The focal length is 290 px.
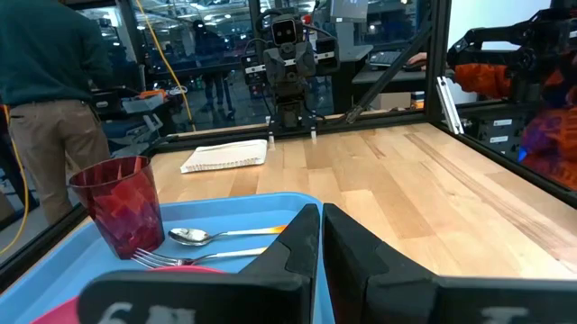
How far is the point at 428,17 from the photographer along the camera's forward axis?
0.700 metres

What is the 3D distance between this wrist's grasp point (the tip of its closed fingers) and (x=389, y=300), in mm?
62

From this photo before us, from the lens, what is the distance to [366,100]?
2.587 feet

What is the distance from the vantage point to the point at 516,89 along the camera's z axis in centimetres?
78.6

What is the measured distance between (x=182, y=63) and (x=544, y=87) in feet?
11.221

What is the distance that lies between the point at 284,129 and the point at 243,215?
1.200 ft

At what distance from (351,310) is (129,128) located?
11.379 ft

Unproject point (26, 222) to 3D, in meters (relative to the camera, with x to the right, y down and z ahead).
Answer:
(-2.005, 0.440, 2.188)

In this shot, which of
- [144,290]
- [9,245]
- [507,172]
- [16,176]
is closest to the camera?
[144,290]

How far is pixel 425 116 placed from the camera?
0.788 metres

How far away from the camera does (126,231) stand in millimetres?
362

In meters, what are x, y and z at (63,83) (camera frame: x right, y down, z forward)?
(-1.075, -0.386, 1.363)

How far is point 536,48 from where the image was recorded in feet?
2.376

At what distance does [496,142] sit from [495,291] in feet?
3.106

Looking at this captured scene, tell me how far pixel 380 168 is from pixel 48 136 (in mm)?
1539

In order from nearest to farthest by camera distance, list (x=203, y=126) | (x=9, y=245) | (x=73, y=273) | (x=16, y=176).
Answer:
(x=73, y=273) → (x=9, y=245) → (x=16, y=176) → (x=203, y=126)

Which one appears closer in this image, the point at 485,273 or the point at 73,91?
the point at 485,273

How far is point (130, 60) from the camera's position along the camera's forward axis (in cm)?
304.7

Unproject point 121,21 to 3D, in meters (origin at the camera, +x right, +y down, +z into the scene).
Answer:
(-1.768, -1.498, 3.005)

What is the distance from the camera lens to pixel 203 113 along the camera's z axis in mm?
3595

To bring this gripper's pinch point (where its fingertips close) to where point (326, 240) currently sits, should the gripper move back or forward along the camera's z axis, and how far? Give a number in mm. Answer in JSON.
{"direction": "back", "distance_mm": 21}

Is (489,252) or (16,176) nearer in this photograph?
(489,252)

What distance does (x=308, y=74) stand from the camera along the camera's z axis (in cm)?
55.5

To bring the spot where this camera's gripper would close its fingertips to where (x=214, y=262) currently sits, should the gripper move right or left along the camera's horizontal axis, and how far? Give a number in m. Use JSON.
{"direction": "left", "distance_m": 0.106}

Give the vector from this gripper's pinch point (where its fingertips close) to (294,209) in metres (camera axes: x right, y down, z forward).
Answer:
(-0.005, 0.050, 0.343)

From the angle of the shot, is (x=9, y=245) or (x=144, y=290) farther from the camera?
(x=9, y=245)

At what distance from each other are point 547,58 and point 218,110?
329.4 centimetres
